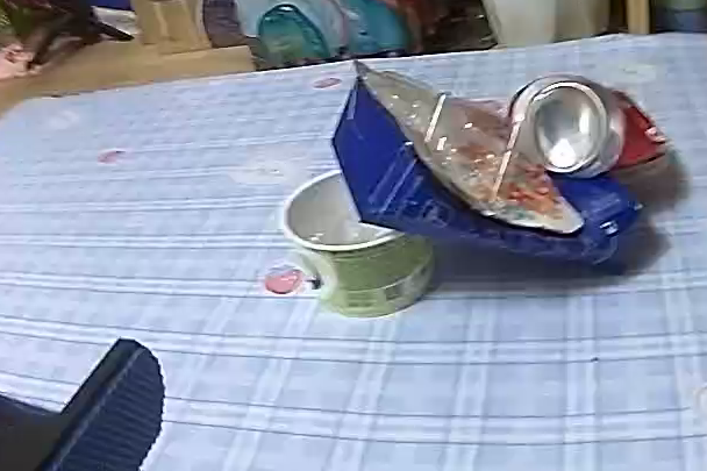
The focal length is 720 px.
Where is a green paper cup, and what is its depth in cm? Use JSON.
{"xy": [362, 257], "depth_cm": 35.9}
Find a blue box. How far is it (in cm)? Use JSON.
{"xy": [452, 182], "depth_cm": 33.1}
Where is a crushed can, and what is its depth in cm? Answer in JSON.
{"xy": [575, 129], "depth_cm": 39.1}
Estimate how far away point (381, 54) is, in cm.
76.0
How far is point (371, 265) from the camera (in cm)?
36.3
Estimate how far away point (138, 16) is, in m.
1.022
